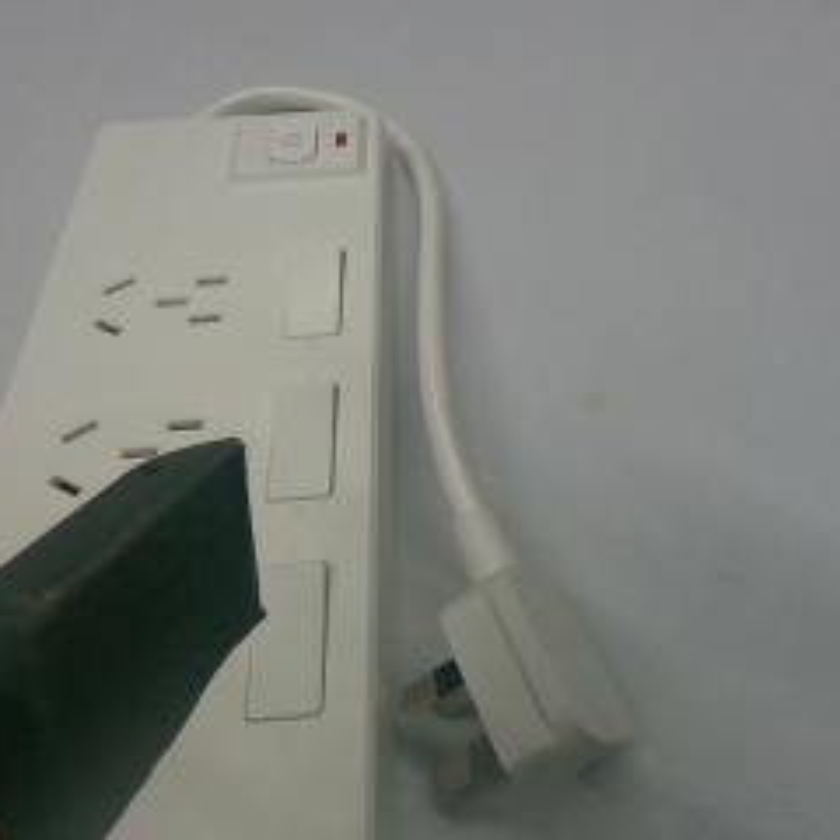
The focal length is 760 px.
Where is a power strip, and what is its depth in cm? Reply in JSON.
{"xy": [208, 327], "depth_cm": 18.5}
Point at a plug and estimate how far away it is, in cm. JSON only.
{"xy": [526, 673], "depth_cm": 12.9}
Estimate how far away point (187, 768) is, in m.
0.13
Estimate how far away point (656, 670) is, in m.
0.16
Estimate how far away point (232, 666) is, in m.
0.14
